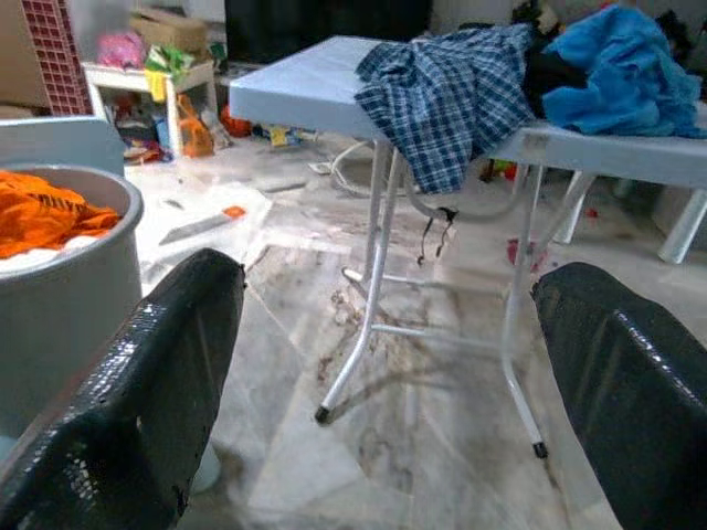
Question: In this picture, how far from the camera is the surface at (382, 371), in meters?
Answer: 1.135 m

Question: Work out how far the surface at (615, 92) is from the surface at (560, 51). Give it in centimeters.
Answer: 10.8 cm

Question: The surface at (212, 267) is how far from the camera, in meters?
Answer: 0.089 m

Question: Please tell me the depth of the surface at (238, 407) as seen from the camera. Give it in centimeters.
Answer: 102.1 cm

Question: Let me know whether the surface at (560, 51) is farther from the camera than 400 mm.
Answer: yes

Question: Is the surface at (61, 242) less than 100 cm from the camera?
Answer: yes

